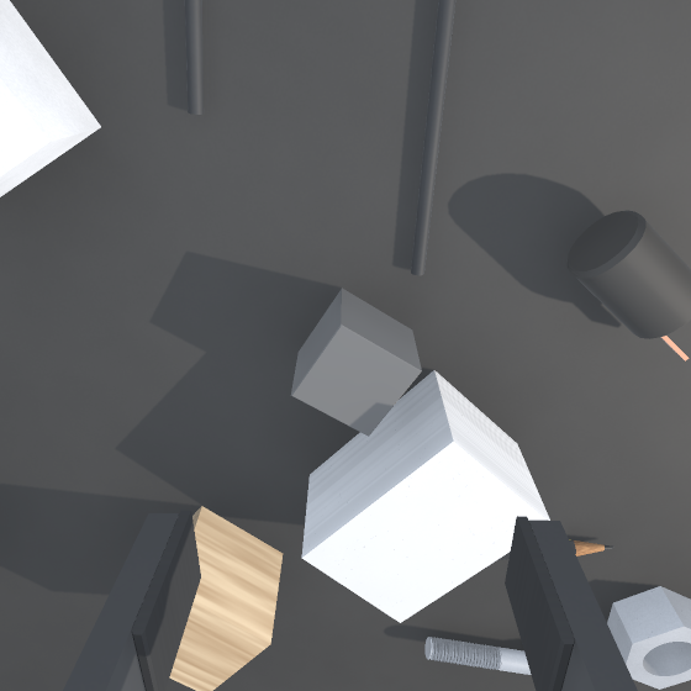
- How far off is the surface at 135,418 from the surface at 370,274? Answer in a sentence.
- The distance of the surface at 370,274 from the surface at 135,418 is about 11 centimeters.
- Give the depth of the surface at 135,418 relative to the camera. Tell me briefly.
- The camera depth at the surface at 135,418 is 21 centimeters.
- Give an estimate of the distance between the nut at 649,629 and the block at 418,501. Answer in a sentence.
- The distance from the nut at 649,629 to the block at 418,501 is 15 centimeters.
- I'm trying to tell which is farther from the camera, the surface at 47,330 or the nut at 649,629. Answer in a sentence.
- In terms of distance to the camera, between the surface at 47,330 and the nut at 649,629 the larger belongs to the nut at 649,629.
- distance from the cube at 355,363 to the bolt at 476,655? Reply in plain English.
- Straight-line distance, the cube at 355,363 to the bolt at 476,655: 18 centimeters.
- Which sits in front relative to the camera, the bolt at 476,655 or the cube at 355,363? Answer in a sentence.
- Of the bolt at 476,655 and the cube at 355,363, the shallower in depth is the cube.
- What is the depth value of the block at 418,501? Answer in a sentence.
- Along the camera's viewing axis, the block at 418,501 is 18 centimeters out.
